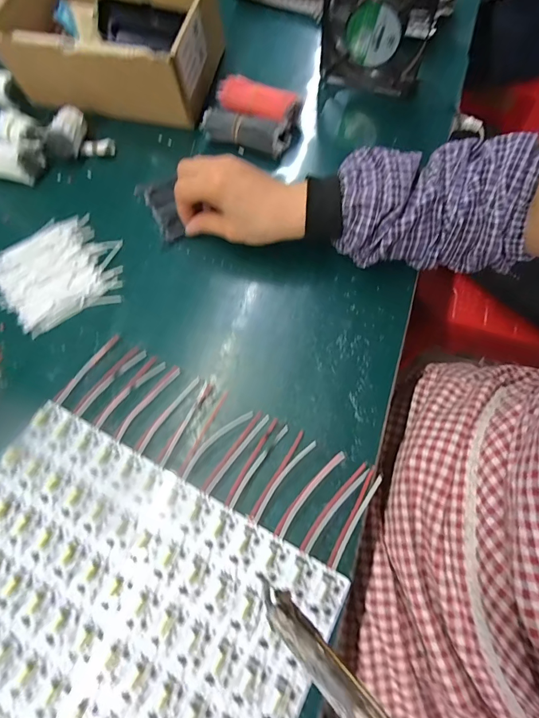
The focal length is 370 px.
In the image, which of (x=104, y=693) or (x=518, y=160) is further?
(x=518, y=160)

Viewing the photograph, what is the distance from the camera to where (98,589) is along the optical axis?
28.3 cm

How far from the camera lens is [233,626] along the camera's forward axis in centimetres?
26.9

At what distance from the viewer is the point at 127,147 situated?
0.455 metres

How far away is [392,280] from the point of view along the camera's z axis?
1.195ft

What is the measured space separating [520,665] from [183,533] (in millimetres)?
255

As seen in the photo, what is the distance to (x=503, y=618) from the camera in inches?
10.24

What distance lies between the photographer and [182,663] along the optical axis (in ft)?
0.863

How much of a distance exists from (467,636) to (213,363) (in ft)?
0.978

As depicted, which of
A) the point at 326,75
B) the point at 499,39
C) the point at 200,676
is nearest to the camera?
the point at 200,676

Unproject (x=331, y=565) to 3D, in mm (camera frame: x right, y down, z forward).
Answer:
(48, 155, 281)

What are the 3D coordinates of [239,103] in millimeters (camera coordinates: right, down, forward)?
(-35, -306, 446)

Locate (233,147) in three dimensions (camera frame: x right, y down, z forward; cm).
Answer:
(-4.1, -25.0, 44.0)

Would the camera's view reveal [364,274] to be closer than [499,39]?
Yes

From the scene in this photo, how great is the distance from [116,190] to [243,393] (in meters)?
0.284

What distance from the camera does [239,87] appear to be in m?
0.445

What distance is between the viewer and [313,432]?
31.6cm

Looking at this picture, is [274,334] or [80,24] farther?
[80,24]

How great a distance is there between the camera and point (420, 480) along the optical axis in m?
0.336

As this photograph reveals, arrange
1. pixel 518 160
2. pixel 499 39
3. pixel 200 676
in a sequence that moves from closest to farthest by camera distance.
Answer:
pixel 200 676 < pixel 518 160 < pixel 499 39

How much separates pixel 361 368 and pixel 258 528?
16.0cm

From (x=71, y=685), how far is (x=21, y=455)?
17.2cm

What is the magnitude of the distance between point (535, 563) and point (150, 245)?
41.7cm
